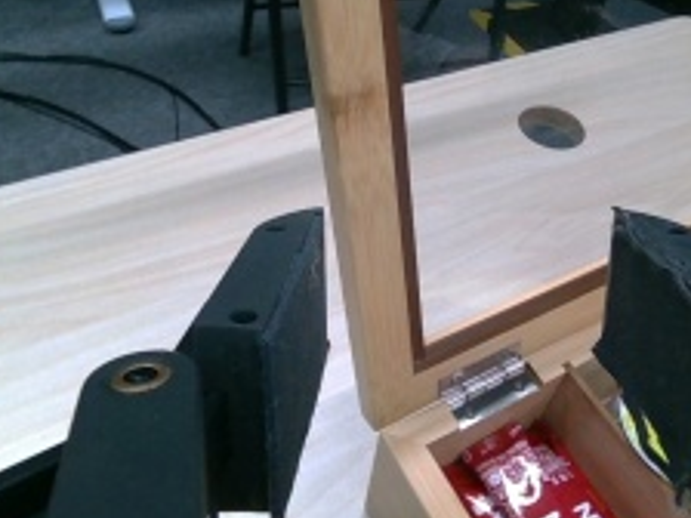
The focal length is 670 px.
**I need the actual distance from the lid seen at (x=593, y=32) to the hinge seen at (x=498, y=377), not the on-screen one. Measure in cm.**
13.2 centimeters

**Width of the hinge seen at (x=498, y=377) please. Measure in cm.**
2.0 centimeters

